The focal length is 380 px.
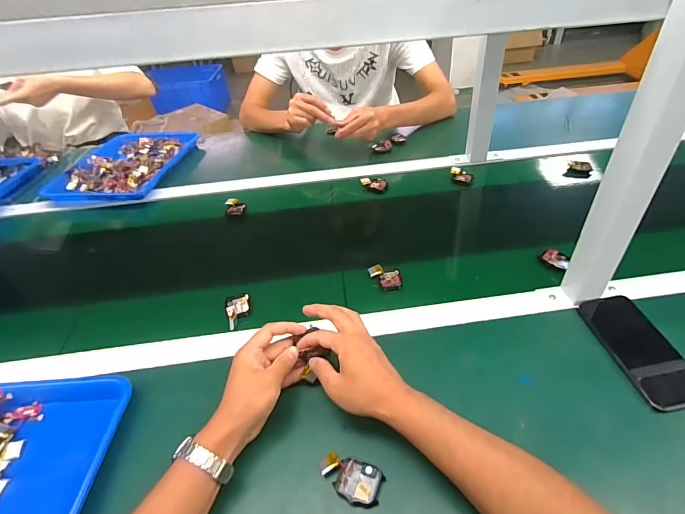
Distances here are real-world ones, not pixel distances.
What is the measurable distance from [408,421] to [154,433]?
313 millimetres

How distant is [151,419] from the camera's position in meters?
0.491

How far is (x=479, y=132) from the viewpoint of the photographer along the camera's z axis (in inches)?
31.50

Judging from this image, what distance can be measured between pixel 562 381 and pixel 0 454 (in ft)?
2.085

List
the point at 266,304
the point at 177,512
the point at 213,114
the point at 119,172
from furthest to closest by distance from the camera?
1. the point at 213,114
2. the point at 119,172
3. the point at 266,304
4. the point at 177,512

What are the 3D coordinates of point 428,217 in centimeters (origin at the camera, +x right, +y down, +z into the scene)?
(31.0, -14.3, 135.0)

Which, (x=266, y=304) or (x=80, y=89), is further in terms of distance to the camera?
(x=80, y=89)

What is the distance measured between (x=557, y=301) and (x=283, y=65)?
3.025 ft

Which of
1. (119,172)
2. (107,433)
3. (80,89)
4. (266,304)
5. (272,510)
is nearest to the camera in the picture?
(272,510)

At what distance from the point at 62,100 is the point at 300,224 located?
0.769 meters

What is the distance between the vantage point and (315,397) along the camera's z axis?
1.567 feet

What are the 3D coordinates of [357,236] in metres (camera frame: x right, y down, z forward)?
(0.057, -0.074, 1.343)

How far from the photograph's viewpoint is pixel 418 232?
1368 millimetres

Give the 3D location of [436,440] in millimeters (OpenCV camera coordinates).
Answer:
(91, 173, 366)

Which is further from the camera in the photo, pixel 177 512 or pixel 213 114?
pixel 213 114

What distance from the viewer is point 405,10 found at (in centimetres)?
30.3

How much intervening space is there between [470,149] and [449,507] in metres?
0.692

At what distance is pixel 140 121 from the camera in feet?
7.378

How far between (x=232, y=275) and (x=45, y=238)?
0.568m

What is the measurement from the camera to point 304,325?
1.560ft

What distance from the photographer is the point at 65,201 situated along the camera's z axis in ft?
2.819

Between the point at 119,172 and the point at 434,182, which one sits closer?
the point at 434,182

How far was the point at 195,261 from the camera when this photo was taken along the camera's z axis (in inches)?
56.40
